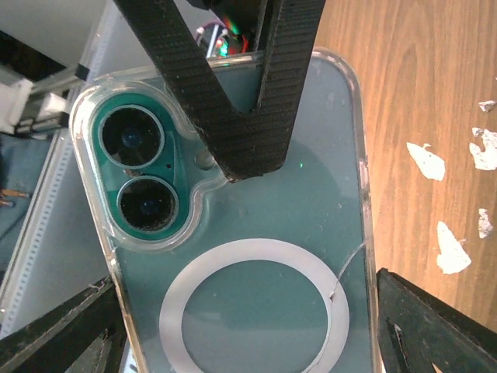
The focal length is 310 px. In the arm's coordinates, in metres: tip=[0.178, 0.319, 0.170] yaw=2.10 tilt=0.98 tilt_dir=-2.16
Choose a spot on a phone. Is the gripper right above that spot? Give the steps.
Phone: at (225, 268)
Where the gripper would land: (251, 292)
Offset right in the image ~ 0.002 m
Offset up in the image ~ 0.006 m
Image right, in the arm's axes = (cos(yaw), sin(yaw)) = (cos(2.10), sin(2.10)) = (-0.505, 0.863)
Image up, in the arm's axes = (-sin(yaw), cos(yaw)) = (-0.863, -0.505)
Move = offset right * image right + offset up * image up = 0.002 * (-0.505, 0.863) + 0.006 * (-0.863, -0.505) = (-0.006, -0.001) m
New position = tip + move = (0.178, 0.319) + (-0.006, -0.001) = (0.172, 0.318) m
Distance to move = sqrt((-0.006)**2 + (-0.001)**2) = 0.006 m
Lined up (within 0.02 m)? 0.006 < 0.02, so yes
